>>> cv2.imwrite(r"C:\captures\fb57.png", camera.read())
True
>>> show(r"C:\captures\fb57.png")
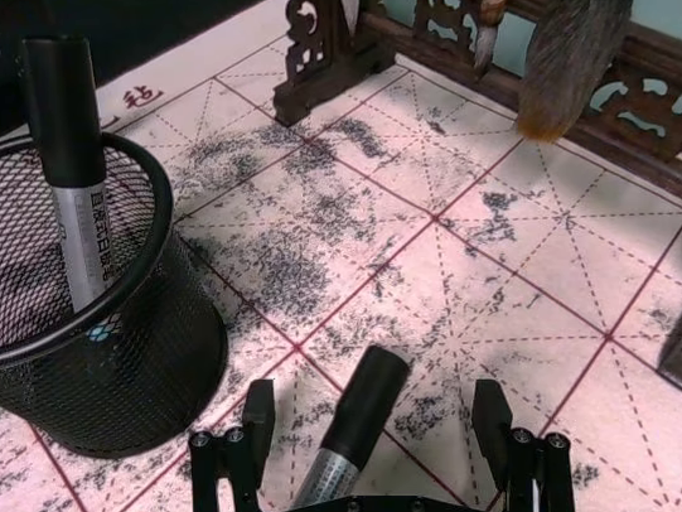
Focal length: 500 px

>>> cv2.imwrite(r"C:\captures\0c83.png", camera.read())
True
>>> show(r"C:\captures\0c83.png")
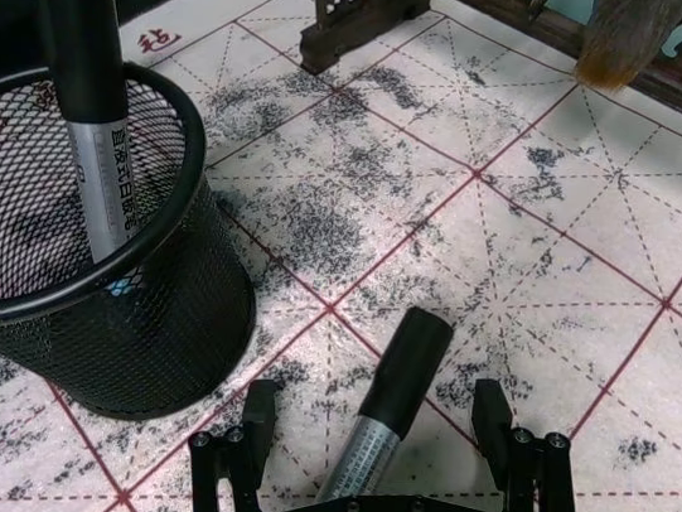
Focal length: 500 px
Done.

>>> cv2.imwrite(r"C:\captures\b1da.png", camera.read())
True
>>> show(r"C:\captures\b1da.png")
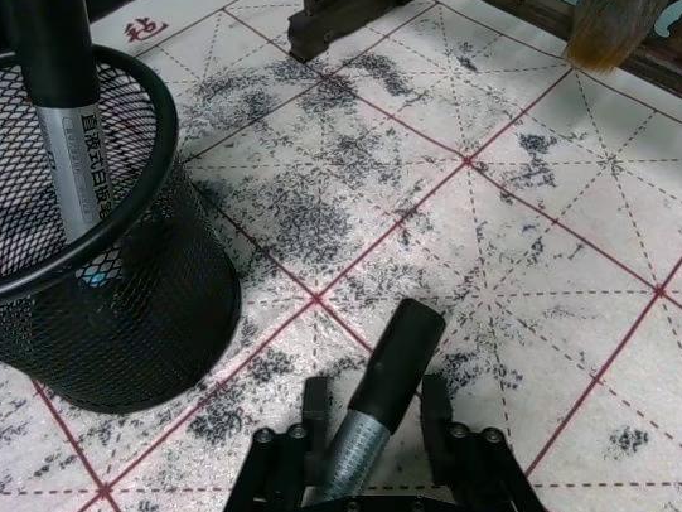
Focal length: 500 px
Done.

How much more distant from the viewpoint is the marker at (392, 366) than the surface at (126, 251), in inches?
1.9 inches
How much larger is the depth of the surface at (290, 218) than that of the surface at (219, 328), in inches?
1.4 inches
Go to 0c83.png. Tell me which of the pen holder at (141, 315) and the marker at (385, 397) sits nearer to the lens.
the pen holder
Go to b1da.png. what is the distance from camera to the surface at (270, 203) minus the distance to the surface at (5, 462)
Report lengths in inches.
2.0 inches
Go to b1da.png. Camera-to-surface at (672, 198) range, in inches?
8.7 inches
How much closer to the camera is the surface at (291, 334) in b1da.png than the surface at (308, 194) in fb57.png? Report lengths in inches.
3.1 inches
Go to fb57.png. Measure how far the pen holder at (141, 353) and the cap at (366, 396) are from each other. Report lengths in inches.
3.3 inches
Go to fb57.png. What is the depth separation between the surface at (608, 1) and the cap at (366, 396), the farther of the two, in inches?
1.3 inches
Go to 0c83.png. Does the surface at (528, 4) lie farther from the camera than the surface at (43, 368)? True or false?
true
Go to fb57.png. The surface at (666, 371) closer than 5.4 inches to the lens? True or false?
false
